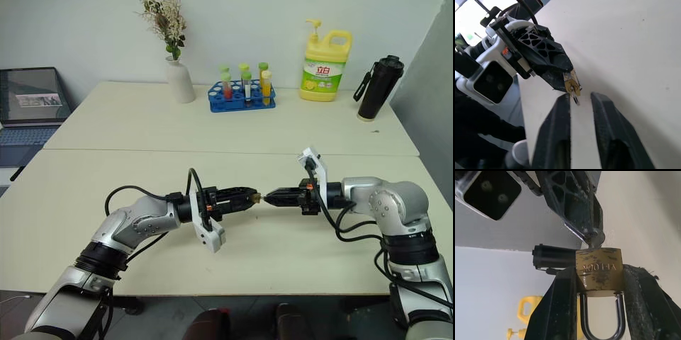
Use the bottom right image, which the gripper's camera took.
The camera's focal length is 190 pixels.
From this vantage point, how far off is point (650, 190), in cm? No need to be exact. Depth: 26 centimetres.
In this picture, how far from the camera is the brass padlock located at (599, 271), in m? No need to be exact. Roughly 0.10 metres from the viewpoint.
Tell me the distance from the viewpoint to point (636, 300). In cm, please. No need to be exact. Roughly 7 centimetres from the viewpoint.
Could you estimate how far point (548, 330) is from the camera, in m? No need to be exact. Looks like 0.06 metres.
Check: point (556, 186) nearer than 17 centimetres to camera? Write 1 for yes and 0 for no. 1
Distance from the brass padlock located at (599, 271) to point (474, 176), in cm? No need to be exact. Estimated: 13 centimetres.
